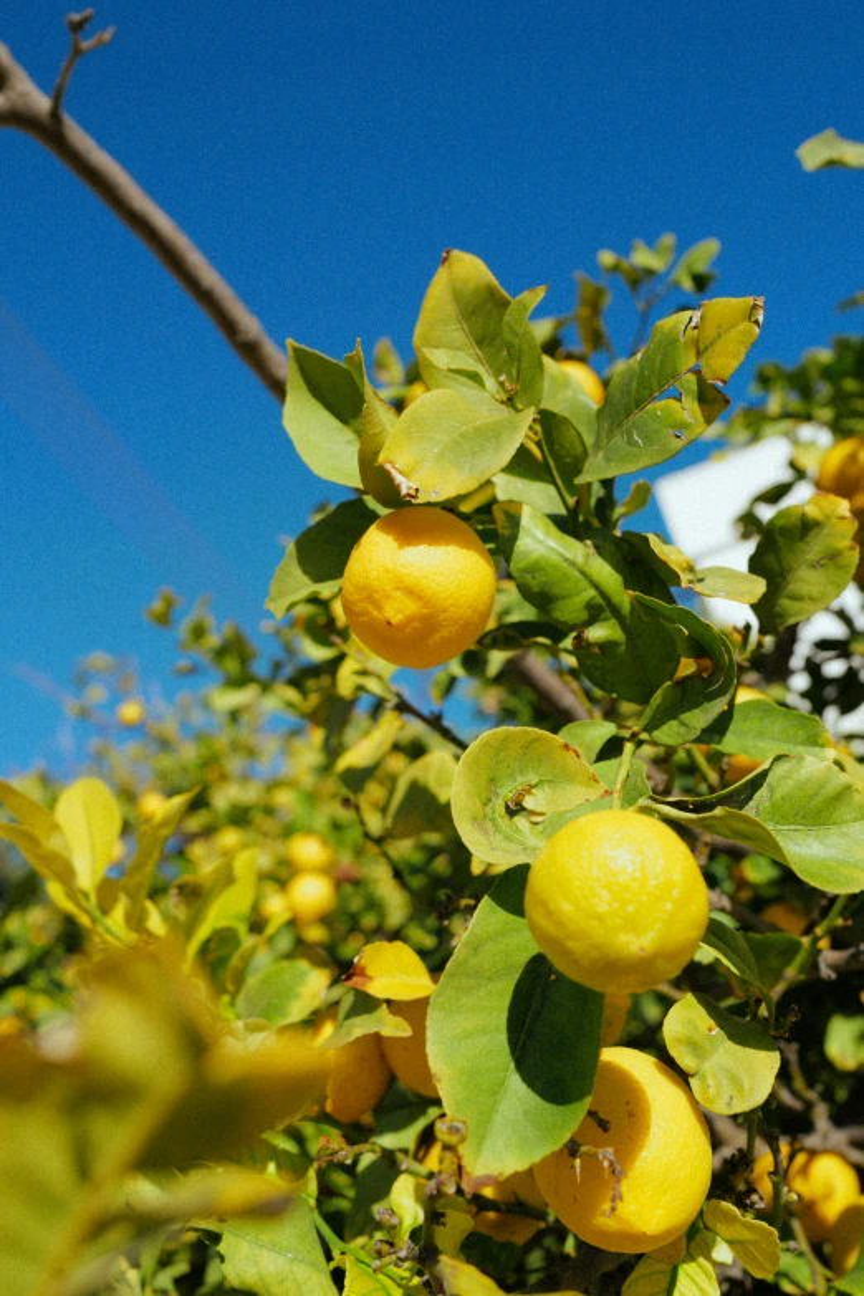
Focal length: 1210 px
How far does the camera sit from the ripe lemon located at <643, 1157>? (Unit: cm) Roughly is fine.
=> Approximately 42 centimeters.
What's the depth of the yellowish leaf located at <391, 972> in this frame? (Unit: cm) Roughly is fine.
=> It's roughly 50 centimeters from the lens.
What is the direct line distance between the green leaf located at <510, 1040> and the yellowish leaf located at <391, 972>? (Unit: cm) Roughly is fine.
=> My estimate is 11 centimeters.
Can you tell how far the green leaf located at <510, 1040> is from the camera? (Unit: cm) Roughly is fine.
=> The green leaf located at <510, 1040> sits about 40 centimeters away.
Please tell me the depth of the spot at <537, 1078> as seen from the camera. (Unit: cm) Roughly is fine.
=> Roughly 39 centimeters.
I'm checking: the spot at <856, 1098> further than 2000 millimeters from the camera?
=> No.
